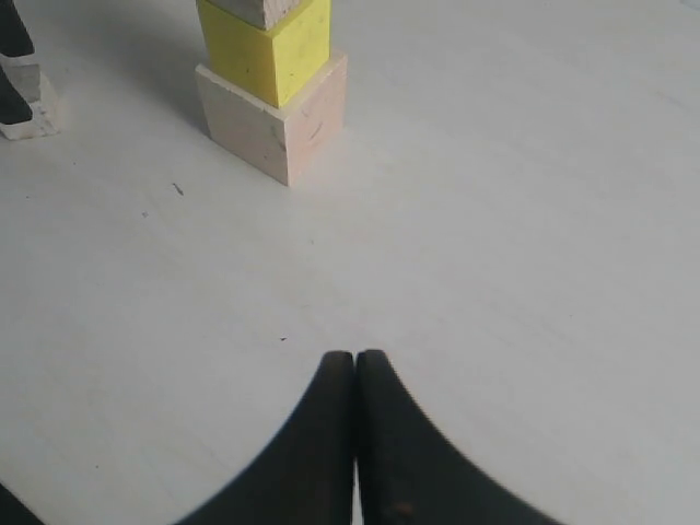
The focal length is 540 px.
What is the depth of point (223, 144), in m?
0.443
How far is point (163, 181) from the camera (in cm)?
43.0
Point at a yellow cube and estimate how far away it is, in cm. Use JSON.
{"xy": [273, 62], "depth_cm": 33.2}
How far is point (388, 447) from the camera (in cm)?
7.9
